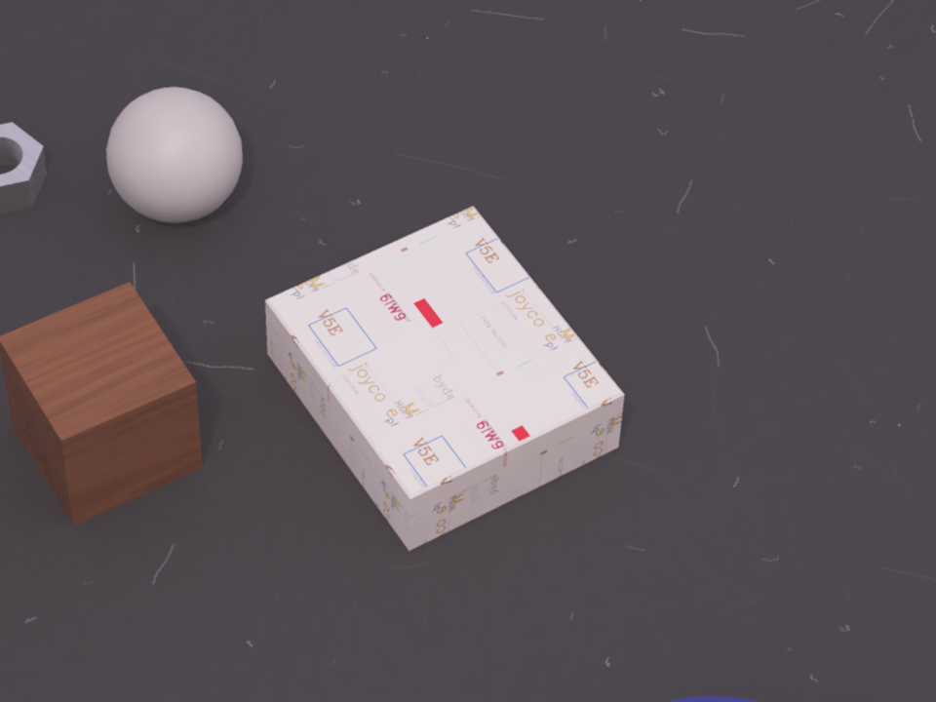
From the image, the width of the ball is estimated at 1.6 inches.
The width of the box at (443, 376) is 3.1 inches.
